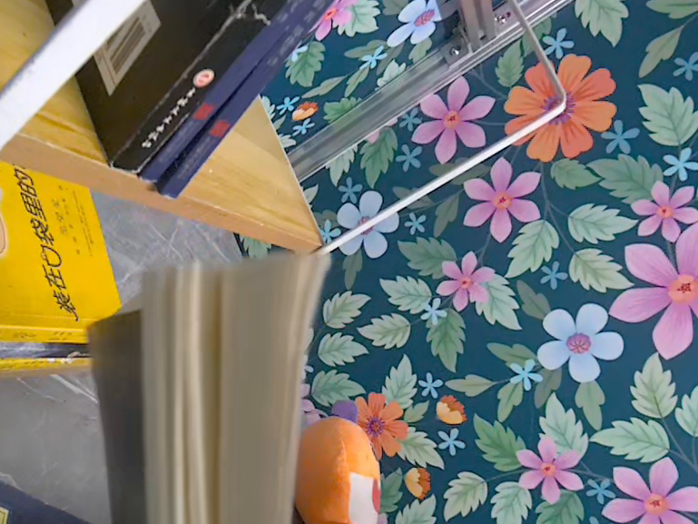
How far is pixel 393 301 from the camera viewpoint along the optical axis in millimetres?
892

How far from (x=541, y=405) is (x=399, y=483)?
207 millimetres

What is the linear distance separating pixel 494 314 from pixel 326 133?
1.085 feet

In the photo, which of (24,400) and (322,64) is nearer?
(24,400)

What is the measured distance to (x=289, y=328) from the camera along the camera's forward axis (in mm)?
69

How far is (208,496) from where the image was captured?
67 millimetres

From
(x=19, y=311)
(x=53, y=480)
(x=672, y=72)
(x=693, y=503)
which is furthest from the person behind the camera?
(x=672, y=72)

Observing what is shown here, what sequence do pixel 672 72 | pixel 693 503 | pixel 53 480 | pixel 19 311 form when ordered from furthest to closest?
pixel 672 72
pixel 693 503
pixel 53 480
pixel 19 311

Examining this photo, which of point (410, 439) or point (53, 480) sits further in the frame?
point (410, 439)

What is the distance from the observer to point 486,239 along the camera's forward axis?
86.9cm

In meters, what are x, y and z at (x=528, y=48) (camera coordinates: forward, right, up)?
(0.886, 0.211, 0.244)

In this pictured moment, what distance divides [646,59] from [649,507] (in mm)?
489

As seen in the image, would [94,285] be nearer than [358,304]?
Yes

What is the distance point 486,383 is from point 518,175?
253 millimetres

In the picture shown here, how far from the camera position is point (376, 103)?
2.977ft

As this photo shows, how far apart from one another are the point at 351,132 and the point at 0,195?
0.638 meters

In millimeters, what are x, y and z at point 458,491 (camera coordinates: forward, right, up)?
(840, 140, -292)

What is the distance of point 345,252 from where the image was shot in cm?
91.9

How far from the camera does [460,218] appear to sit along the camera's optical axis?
0.881 meters

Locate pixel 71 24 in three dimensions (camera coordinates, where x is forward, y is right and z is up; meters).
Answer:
(0.129, -0.061, 0.048)

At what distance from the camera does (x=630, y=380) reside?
80.4cm

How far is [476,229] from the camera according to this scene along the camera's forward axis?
874mm

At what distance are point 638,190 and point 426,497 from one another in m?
0.437
